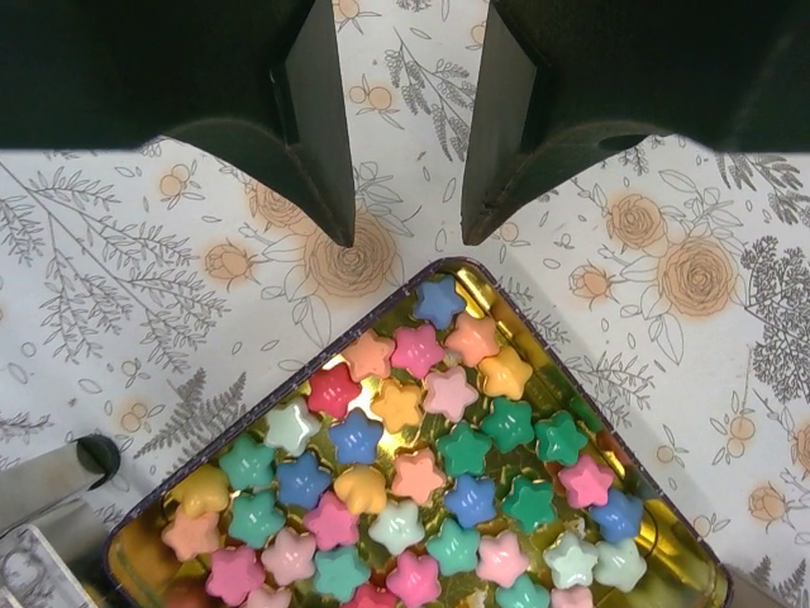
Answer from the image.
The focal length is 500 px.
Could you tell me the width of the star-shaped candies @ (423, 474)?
22 millimetres.
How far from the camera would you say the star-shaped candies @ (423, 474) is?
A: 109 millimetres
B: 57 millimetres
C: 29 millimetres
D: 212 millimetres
D
